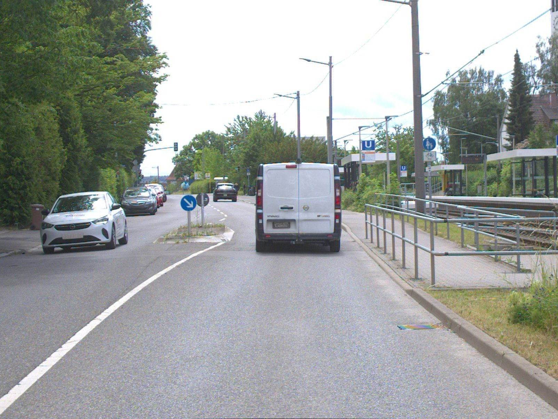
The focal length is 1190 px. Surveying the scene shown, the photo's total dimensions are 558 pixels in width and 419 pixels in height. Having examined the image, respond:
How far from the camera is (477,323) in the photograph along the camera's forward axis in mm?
11919

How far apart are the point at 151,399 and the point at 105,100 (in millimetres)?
62551

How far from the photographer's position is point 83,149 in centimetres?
5941

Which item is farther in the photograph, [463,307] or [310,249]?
[310,249]

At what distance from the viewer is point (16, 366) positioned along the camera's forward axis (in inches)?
391

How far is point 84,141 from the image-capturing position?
59.4 metres

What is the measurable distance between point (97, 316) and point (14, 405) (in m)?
5.28

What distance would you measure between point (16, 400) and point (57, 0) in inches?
879

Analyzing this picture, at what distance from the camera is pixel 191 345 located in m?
11.3

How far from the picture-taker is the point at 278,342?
1144 centimetres

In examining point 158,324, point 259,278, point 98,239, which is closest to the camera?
point 158,324

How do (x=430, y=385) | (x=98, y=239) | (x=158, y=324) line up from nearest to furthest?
(x=430, y=385), (x=158, y=324), (x=98, y=239)

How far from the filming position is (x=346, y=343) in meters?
11.5

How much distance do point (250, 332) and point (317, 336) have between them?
75 centimetres

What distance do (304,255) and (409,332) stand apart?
41.3 feet

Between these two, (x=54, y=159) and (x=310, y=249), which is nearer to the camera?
(x=310, y=249)

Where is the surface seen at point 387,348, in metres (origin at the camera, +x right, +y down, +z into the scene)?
(1.01, 1.28, 11.07)

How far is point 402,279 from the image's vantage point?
61.5 feet

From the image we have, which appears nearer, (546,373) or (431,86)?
(546,373)

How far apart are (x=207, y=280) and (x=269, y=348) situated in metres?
7.58

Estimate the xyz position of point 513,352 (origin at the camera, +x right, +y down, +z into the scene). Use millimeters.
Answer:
(1971, 1187, 10026)

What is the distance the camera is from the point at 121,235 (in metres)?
29.2

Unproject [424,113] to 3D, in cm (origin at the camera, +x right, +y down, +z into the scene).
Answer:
(585, -381, 4791)
